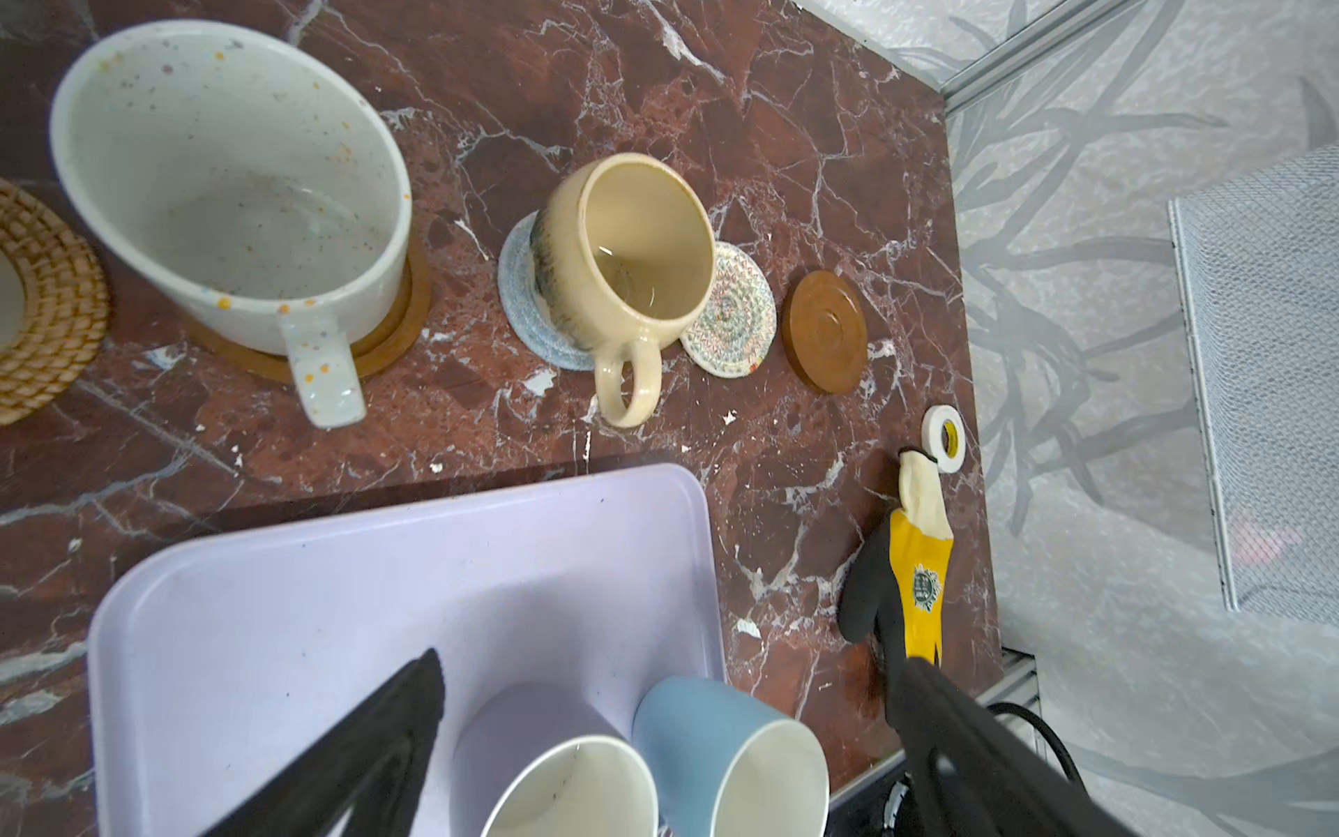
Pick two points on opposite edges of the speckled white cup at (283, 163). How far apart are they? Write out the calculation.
True size ≈ 9.1 cm
Edge pixels: (170, 296), (351, 86)
Size in pixels = √((351 - 170)² + (296 - 86)²) = 277 px
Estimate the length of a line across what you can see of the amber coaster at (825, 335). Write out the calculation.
True size ≈ 10.8 cm
Edge pixels: (825, 270), (825, 390)
Size in pixels = 390 - 270 = 120 px
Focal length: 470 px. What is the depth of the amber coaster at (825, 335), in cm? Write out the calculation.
Depth = focal length × true size / size in pixels = 470 × 10.8 / 120 = 42.3 cm
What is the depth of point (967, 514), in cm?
56.5
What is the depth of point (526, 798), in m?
0.27
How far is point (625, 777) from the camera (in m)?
0.24
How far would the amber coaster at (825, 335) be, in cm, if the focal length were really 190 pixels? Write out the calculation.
Depth = focal length × true size / size in pixels = 190 × 10.8 / 120 = 17.1 cm
